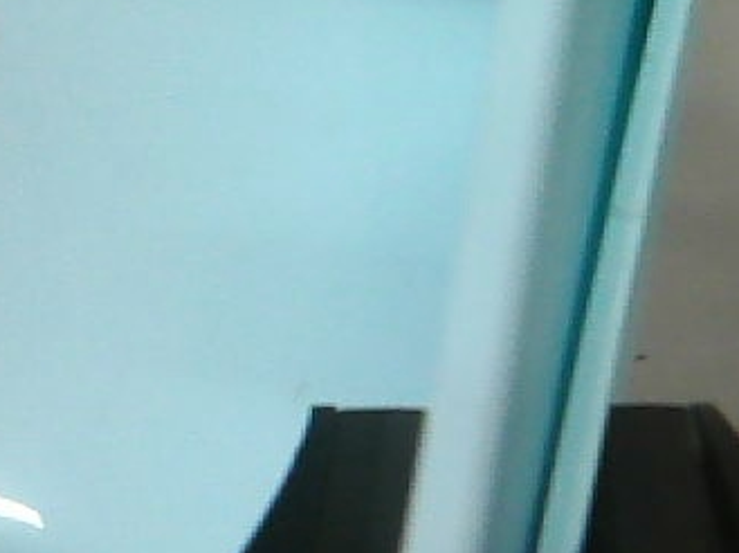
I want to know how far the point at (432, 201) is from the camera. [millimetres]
204 mm.
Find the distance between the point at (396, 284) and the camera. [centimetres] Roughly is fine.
21 cm.
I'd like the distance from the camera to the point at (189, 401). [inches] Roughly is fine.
8 in.
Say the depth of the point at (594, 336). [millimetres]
104 mm.
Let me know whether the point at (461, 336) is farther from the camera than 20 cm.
No.
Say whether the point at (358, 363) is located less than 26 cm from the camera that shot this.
Yes.
